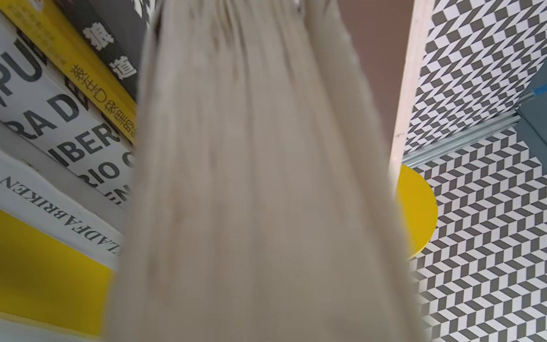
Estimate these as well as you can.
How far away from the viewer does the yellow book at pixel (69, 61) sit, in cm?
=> ~14.1 centimeters
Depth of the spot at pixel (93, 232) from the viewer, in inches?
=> ~7.9 inches
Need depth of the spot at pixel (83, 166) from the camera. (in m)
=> ~0.181 meters
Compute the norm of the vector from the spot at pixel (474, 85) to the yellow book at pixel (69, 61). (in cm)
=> ~76.7 centimeters
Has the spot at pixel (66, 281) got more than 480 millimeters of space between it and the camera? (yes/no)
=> no
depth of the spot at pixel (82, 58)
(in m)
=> ~0.144 meters
